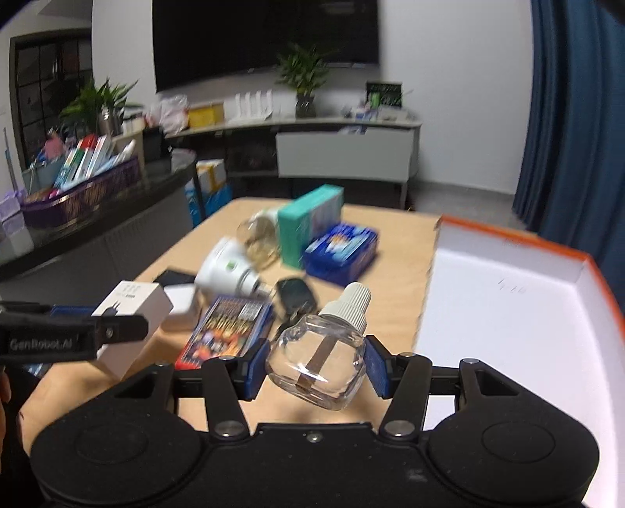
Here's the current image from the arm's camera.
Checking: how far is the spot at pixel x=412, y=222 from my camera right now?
0.436 meters
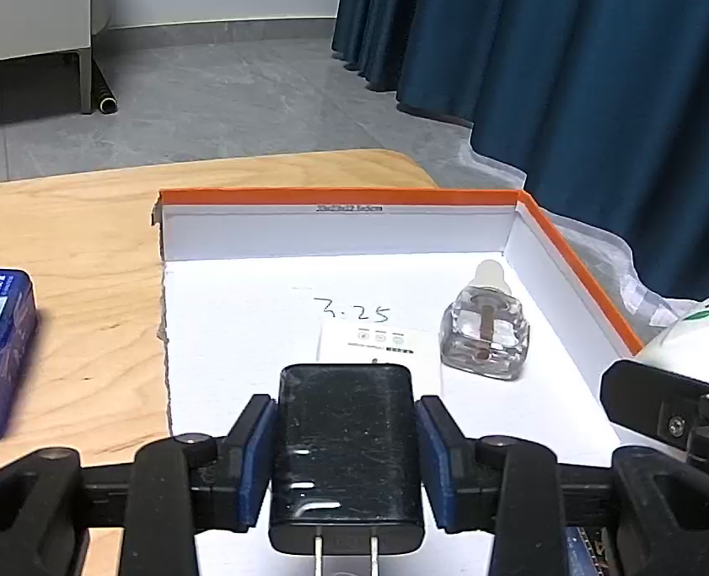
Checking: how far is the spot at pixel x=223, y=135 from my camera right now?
1.282 meters
